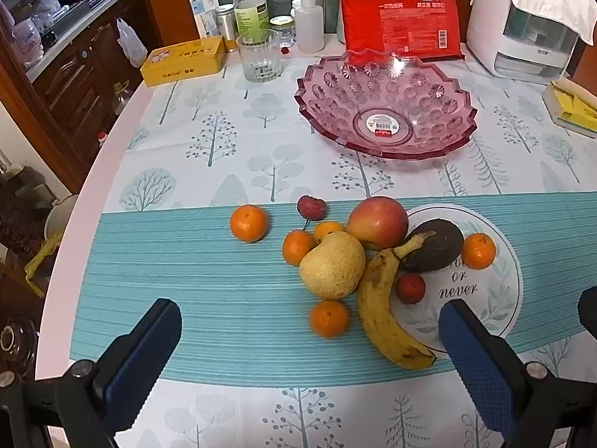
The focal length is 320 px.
> To get the banana onto the red apple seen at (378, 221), is the required image direction down or up?
A: up
B: down
A
> Is the red apple too wide relative to a 3 cm gripper opening?
A: Yes
B: No
A
